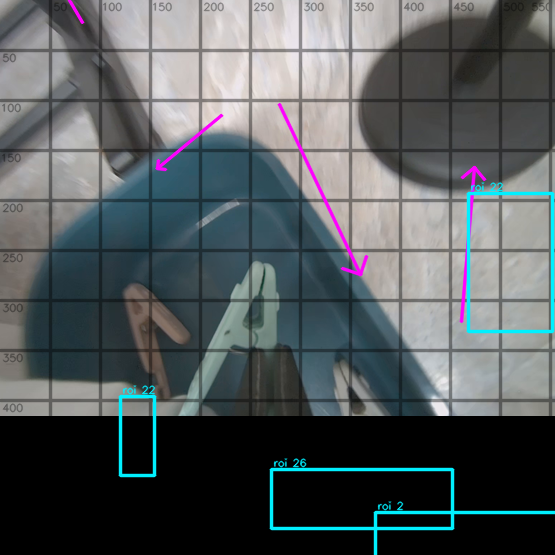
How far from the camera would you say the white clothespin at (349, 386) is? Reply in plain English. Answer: Its depth is about 12.9 cm.
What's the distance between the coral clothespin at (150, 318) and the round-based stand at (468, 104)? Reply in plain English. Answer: That's roughly 24.4 cm.
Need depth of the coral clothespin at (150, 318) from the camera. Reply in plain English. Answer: Approximately 16.5 cm.
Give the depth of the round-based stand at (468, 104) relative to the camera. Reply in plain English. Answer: 15.1 cm.
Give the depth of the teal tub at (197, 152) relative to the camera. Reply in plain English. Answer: I'd say 13.2 cm.
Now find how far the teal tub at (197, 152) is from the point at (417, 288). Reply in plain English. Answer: Straight line: 14.9 cm.
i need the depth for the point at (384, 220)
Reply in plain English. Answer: Its depth is about 16.0 cm.
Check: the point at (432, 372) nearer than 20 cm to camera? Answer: yes
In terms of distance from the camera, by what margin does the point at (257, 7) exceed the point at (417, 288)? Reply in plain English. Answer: 8.7 cm.
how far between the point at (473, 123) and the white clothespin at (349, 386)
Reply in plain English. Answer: Just about 15.9 cm.
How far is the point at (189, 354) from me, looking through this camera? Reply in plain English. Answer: 16.2 cm from the camera.
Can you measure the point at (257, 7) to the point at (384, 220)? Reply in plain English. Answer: ~21.6 cm
